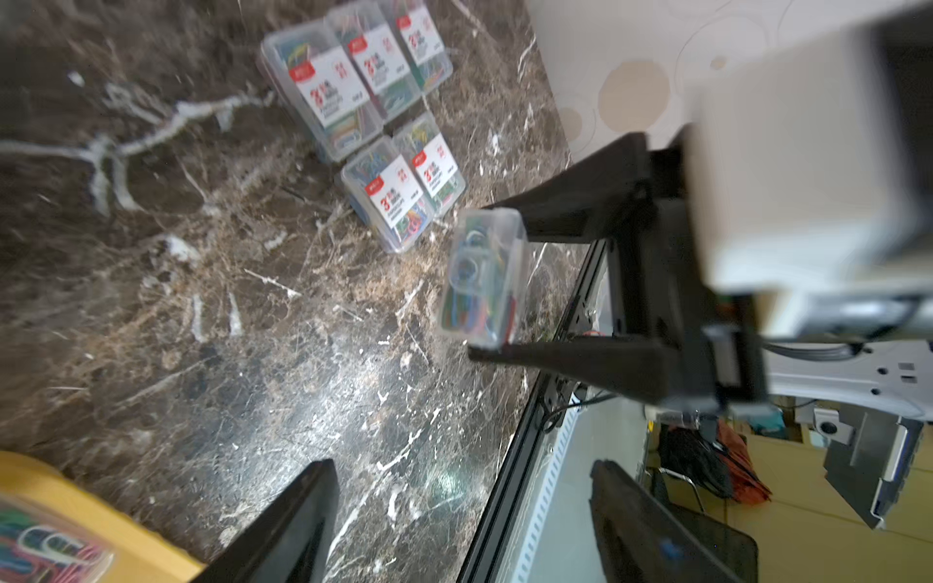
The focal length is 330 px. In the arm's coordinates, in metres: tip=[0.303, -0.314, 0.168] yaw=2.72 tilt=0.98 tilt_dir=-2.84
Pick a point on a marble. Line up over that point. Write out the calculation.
Marble: at (221, 345)
Spot straight below the gripper: (272, 401)
Offset right in the picture ~ -0.028 m
Offset up in the picture ~ 0.032 m
Picture right, in the arm's axes = (cos(yaw), sin(yaw)) = (cos(2.72), sin(2.72)) = (-0.912, 0.409)
Picture up, in the arm's axes = (-sin(yaw), cos(yaw)) = (-0.409, -0.912)
Move = offset right * picture right + offset up * picture up = -0.028 * (-0.912, 0.409) + 0.032 * (-0.409, -0.912) = (0.012, -0.041) m
Target = tip + move = (0.303, -0.314) + (0.012, -0.041) = (0.315, -0.355) m
Length of the move = sqrt(0.012**2 + (-0.041)**2) = 0.043 m
Lined up before moving (within 0.02 m)? 0.043 >= 0.02, so no
